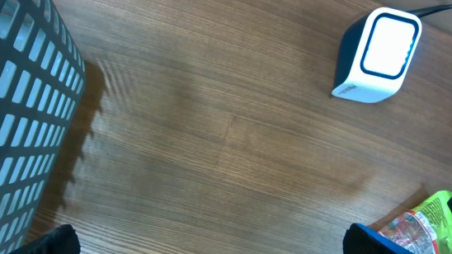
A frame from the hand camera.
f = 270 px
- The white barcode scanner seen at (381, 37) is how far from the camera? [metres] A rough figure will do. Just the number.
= 0.38
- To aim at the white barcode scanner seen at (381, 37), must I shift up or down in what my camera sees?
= up
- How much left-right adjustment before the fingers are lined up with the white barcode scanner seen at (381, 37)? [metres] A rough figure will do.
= 0.24 right
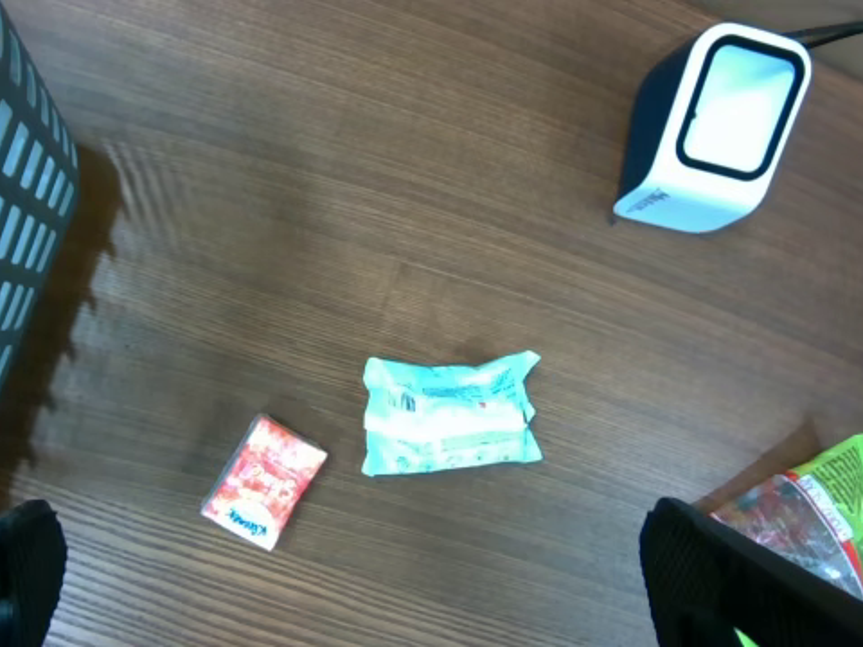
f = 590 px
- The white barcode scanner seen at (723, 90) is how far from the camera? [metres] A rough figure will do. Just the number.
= 0.38
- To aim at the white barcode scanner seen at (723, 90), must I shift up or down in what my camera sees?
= up
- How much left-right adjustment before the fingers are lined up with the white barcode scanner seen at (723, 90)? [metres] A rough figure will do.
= 0.24 right
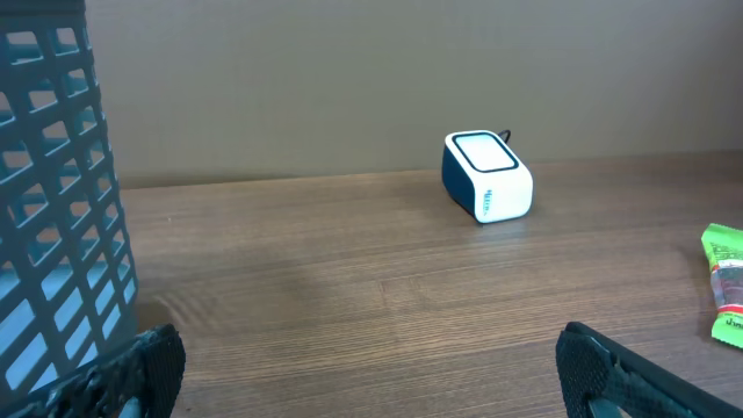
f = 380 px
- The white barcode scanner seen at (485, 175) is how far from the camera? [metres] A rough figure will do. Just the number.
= 0.48
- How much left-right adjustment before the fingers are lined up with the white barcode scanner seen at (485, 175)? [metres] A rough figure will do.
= 0.14 right
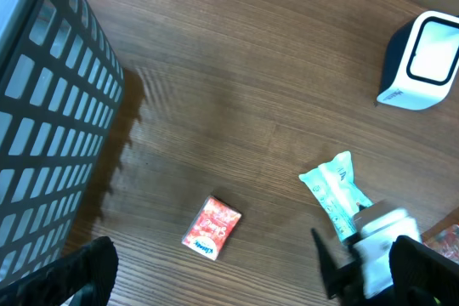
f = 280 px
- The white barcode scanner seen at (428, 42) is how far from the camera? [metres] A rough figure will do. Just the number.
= 0.38
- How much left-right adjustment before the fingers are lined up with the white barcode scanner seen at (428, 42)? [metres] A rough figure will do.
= 0.24 right
